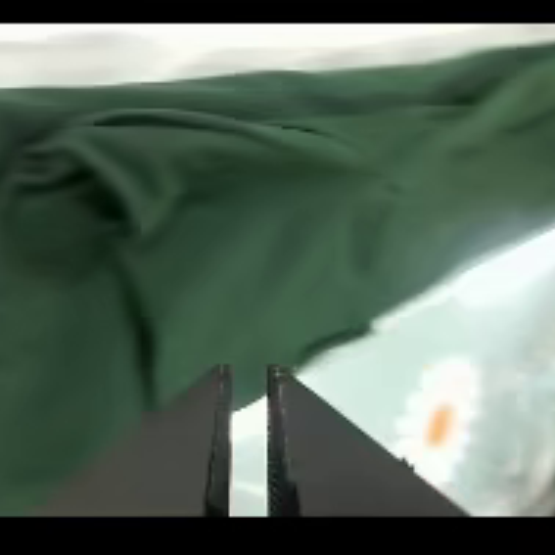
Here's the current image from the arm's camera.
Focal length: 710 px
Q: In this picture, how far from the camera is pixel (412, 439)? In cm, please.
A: 52.6
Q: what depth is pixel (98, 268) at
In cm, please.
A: 29.6
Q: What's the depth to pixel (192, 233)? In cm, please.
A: 32.7
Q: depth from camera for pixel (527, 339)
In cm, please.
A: 64.3
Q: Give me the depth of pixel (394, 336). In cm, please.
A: 47.8
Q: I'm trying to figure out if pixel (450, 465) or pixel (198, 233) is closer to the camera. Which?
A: pixel (198, 233)
